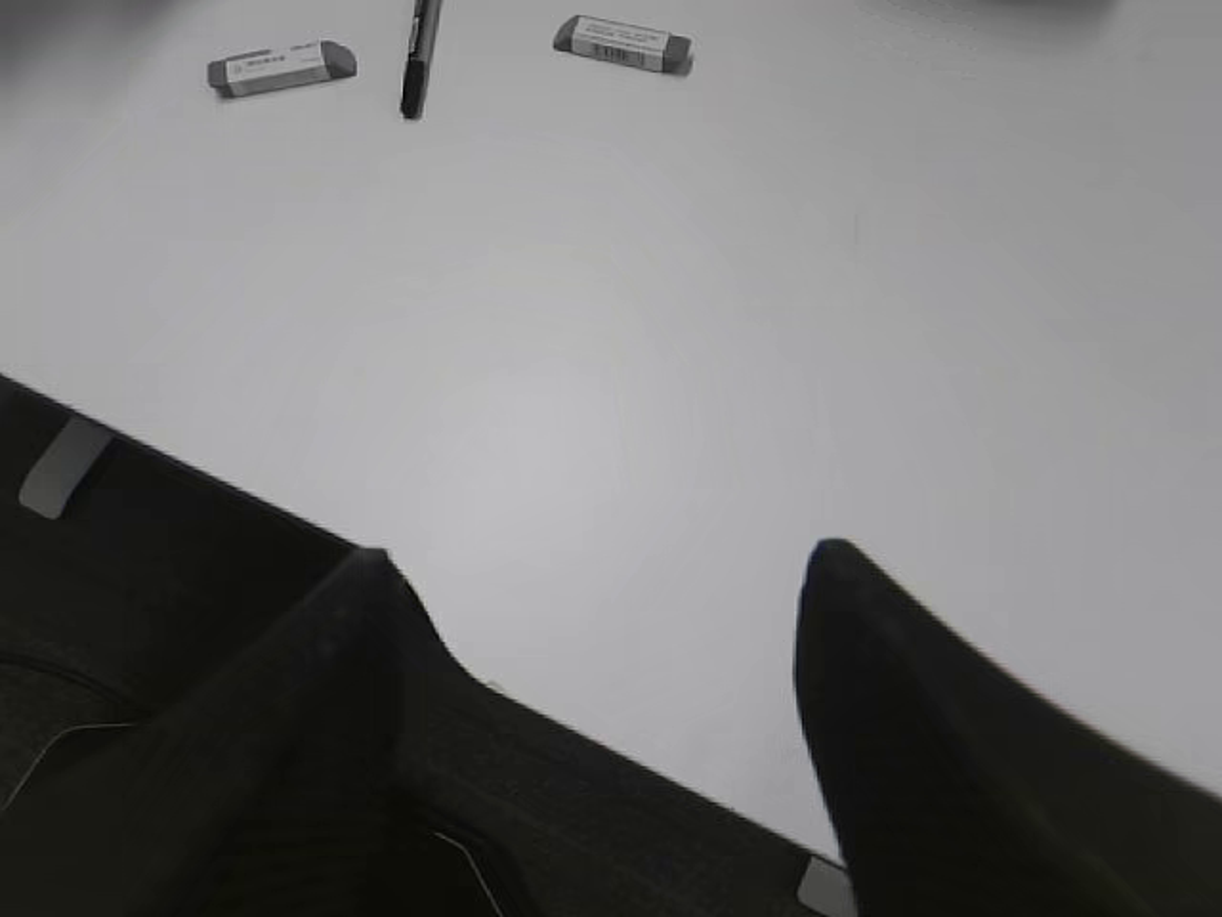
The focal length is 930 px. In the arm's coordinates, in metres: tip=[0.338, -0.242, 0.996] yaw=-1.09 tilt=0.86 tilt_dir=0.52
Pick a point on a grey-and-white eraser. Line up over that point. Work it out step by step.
Grey-and-white eraser: at (617, 42)
Spot straight below the gripper: (625, 768)
Error right in the picture: about 0.003 m
Error up in the picture: about 0.315 m
Picture right, in the arm's axes = (cos(yaw), sin(yaw)) = (cos(-1.09), sin(-1.09)) = (0.462, -0.887)
Picture up, in the arm's axes = (-sin(yaw), cos(yaw)) = (0.887, 0.462)
Move = error right * picture right + error up * picture up = 0.003 * (0.462, -0.887) + 0.315 * (0.887, 0.462) = (0.281, 0.143) m
New position = tip + move = (0.338, -0.242) + (0.281, 0.143) = (0.619, -0.099) m
Distance to move = sqrt(0.281^2 + 0.143^2) = 0.315 m
Lined up to begin with (within 0.02 m)? 0.315 >= 0.02, so no
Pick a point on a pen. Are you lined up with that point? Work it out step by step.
Pen: at (417, 90)
Spot straight below the gripper: (625, 768)
Error right in the picture: about -0.089 m
Error up in the picture: about 0.292 m
Picture right, in the arm's axes = (cos(yaw), sin(yaw)) = (cos(-1.09), sin(-1.09)) = (0.462, -0.887)
Picture up, in the arm's axes = (-sin(yaw), cos(yaw)) = (0.887, 0.462)
Move = error right * picture right + error up * picture up = -0.089 * (0.462, -0.887) + 0.292 * (0.887, 0.462) = (0.218, 0.214) m
New position = tip + move = (0.338, -0.242) + (0.218, 0.214) = (0.556, -0.028) m
Distance to move = sqrt(0.218^2 + 0.214^2) = 0.305 m
Lined up (within 0.02 m)? 0.305 >= 0.02, so no
